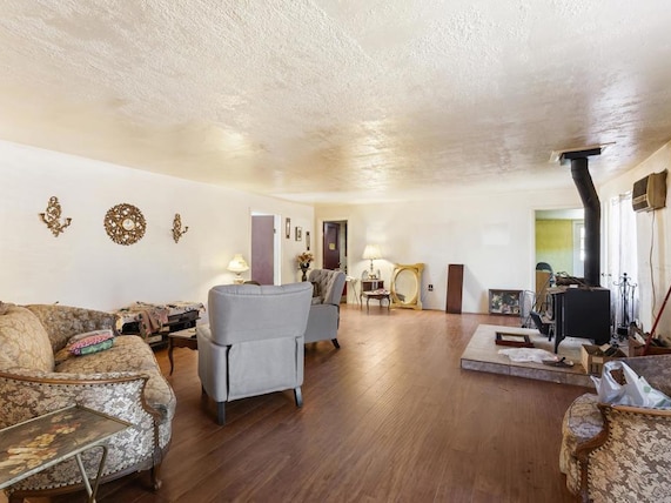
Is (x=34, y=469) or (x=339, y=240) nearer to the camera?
(x=34, y=469)

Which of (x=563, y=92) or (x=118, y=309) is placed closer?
(x=563, y=92)

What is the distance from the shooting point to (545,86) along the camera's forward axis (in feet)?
7.25

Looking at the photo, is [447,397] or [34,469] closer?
[34,469]

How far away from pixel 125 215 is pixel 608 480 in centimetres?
505

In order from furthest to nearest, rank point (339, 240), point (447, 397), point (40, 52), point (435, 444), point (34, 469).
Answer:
point (339, 240) > point (447, 397) > point (435, 444) > point (40, 52) > point (34, 469)

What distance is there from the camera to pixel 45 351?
249cm

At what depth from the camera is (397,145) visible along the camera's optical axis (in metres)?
3.50

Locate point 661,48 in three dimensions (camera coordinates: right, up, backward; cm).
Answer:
(167, 104, -179)

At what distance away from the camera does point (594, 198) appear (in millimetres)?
3938

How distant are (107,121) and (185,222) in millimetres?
2502

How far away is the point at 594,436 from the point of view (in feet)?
5.36

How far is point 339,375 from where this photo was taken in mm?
3601

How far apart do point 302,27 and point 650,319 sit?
4609 millimetres

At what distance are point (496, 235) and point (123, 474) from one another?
22.2 ft

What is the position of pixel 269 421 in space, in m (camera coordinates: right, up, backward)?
(-0.49, -1.27, -2.64)

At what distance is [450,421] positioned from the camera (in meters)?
2.60

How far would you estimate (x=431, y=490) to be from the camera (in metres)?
1.84

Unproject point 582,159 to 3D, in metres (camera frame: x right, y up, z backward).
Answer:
(2.68, 1.00, -3.79)

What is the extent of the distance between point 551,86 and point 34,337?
12.4ft

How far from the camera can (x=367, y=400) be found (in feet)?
9.81

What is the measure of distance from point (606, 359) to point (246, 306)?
10.8 feet

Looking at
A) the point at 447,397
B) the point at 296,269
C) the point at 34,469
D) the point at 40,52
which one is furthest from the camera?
the point at 296,269
